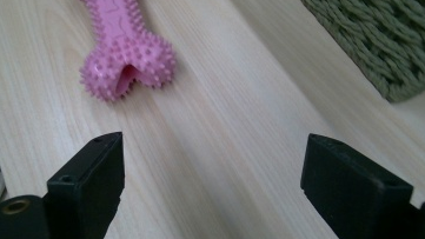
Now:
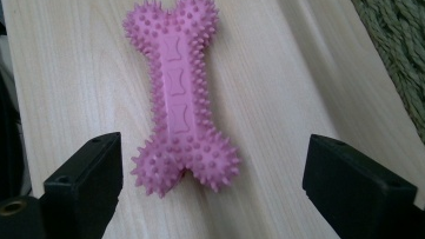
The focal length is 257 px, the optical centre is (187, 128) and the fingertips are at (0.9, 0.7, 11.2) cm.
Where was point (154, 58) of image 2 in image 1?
out of view
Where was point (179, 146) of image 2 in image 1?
[118, 46]
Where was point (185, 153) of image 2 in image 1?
[124, 50]
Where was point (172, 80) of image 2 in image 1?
[106, 1]
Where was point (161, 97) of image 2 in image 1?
[99, 15]
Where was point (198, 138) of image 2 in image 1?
[133, 37]
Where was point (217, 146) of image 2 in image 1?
[150, 39]
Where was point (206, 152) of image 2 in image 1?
[141, 45]
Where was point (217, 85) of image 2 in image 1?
[151, 17]
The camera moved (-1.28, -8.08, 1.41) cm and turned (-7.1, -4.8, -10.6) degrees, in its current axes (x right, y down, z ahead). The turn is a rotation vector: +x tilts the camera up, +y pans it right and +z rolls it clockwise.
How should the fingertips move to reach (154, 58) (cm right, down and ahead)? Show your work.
In image 1: out of view, so can't triangulate
Estimated depth ~ 14.5 cm
Right of the camera = (x - centre x) * depth / focal length = (154 - 187) * 14.5 / 257 = -1.9 cm
Down from the camera = (y - centre y) * depth / focal length = (58 - 128) * 14.5 / 257 = -3.9 cm
From the fingertips = (right, down, depth) - fingertips = (-1.9, -3.9, 14.5) - (0.9, 0.7, 11.2) = (-2.8, -4.6, 3.3) cm
Would the fingertips close on that exact spot? no
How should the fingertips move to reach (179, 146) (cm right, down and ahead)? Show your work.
In image 1: (118, 46)
Lens distortion: small
Without the rotation = (118, 46) rotated by (7.1, 4.8, 10.6) degrees = (157, 1)
Parallax in y = 1 - 146 = -145 px
Pixels from centre = 1 - 128 = -127 px
Depth = (focal length * move down - pixels from centre * move ahead) / parallax = (257 * (-8.08) - (-127) * 1.41) / (-145) = (-2076.56 - (-179.07)) / (-145) = -1897.49 / (-145) = 13.1 cm
Right of the camera = (x - centre x) * depth / focal length = (179 - 187) * 13.1 / 257 = -0.4 cm
Down from the camera = (y - centre y) * depth / focal length = (146 - 128) * 13.1 / 257 = 0.9 cm
From the fingertips = (right, down, depth) - fingertips = (-0.4, 0.9, 13.1) - (0.9, 0.7, 11.2) = (-1.3, 0.2, 1.9) cm
Would the fingertips close on that exact spot? no
